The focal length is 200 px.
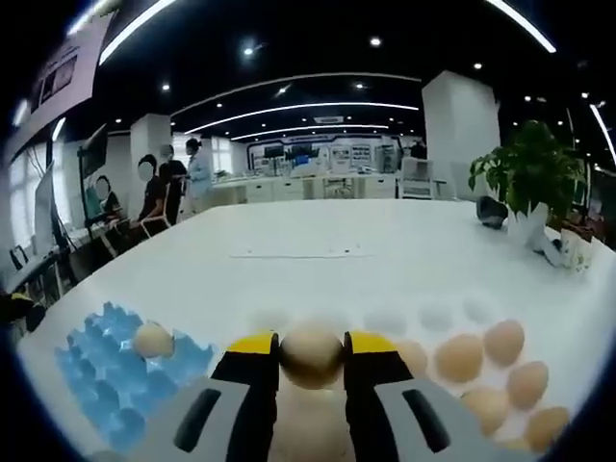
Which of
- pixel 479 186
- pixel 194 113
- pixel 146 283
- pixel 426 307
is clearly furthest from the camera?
pixel 194 113

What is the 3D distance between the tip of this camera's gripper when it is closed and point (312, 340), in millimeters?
35

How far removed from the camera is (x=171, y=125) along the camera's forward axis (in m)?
3.638

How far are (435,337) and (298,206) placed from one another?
2.322 feet

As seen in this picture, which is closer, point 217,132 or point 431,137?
point 431,137

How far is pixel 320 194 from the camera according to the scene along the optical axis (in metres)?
2.786

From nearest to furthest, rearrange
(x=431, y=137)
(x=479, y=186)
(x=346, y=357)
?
(x=346, y=357) → (x=479, y=186) → (x=431, y=137)

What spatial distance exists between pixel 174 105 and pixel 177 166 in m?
1.949

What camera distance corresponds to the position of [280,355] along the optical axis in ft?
0.308

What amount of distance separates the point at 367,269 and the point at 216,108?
536.4 cm

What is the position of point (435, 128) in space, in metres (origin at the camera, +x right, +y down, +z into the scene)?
(2.189, -1.934, 2.706)

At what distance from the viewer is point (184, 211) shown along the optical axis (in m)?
2.909

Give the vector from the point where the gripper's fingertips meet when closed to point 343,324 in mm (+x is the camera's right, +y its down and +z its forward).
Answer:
(24, 42, 83)

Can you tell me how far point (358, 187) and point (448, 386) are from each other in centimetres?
269.5

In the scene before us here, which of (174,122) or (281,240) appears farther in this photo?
(174,122)

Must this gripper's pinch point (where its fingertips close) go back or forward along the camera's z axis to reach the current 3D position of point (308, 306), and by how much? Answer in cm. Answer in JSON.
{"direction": "forward", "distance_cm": 11.9}

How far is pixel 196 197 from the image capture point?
2577mm

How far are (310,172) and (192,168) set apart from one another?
5.686 ft

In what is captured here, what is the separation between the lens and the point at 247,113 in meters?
4.412

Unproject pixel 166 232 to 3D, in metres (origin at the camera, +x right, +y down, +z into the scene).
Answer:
(-0.554, -0.022, 0.639)

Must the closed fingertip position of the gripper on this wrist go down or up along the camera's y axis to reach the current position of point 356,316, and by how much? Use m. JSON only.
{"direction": "down", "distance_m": 0.037}

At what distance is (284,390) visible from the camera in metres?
0.128

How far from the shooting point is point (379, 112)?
463.3 centimetres

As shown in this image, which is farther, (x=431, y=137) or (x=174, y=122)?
(x=174, y=122)

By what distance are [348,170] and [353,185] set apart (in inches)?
22.45

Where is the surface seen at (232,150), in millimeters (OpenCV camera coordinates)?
(-2277, -2529, 5175)

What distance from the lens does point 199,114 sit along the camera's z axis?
3.885 metres
